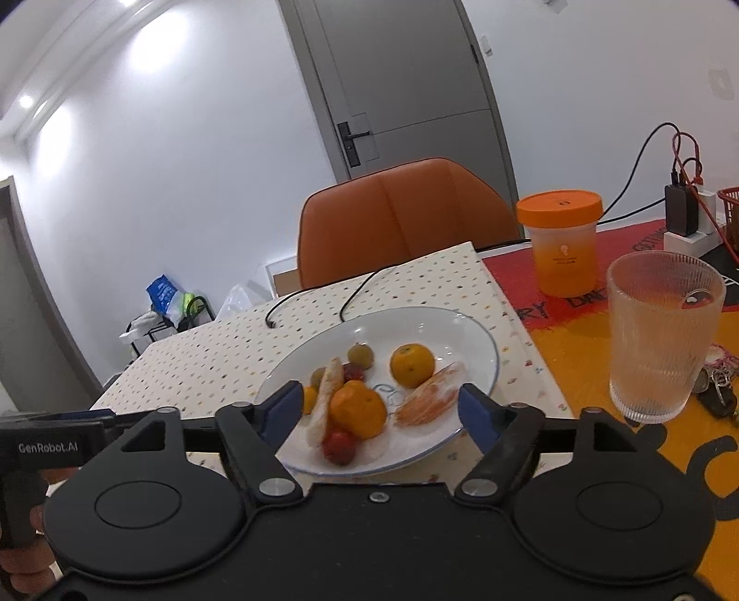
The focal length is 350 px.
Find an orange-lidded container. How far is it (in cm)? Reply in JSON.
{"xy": [560, 220], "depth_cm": 30.8}
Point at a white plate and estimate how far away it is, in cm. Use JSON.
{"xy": [452, 334], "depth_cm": 30.7}
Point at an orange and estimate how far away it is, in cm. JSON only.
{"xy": [411, 362], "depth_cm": 27.8}
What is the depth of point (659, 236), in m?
0.406
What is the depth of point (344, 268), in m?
0.674
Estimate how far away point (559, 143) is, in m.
1.018
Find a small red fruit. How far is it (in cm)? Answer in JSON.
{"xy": [340, 445], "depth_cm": 22.6}
